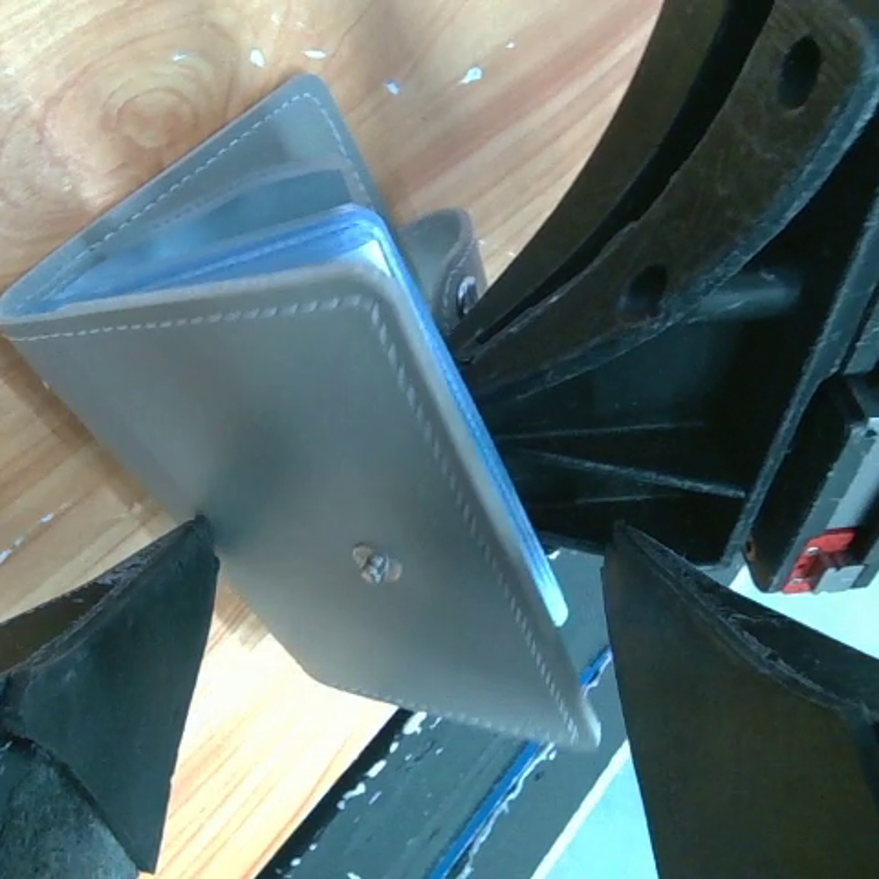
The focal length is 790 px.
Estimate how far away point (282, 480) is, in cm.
12.6
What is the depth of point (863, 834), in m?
0.065
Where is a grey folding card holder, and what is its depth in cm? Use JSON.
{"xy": [227, 321], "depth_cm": 10.4}
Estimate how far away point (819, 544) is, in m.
0.133
